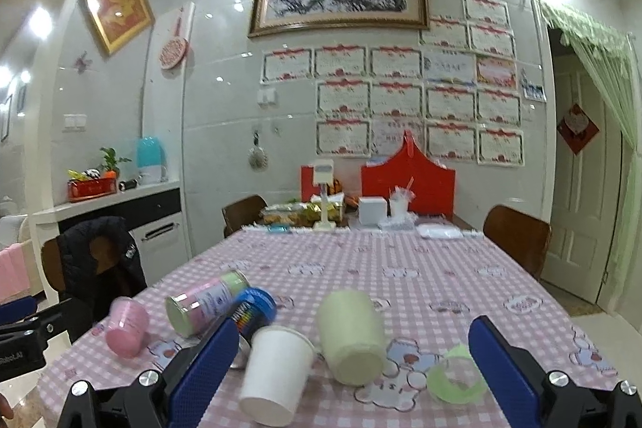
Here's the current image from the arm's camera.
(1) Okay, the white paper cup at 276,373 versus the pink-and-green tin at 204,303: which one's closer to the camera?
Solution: The white paper cup.
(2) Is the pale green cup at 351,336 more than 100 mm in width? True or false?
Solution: False.
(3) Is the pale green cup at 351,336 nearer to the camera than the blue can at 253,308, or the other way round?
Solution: The pale green cup.
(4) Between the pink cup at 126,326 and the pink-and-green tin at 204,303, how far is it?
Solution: About 126 mm.
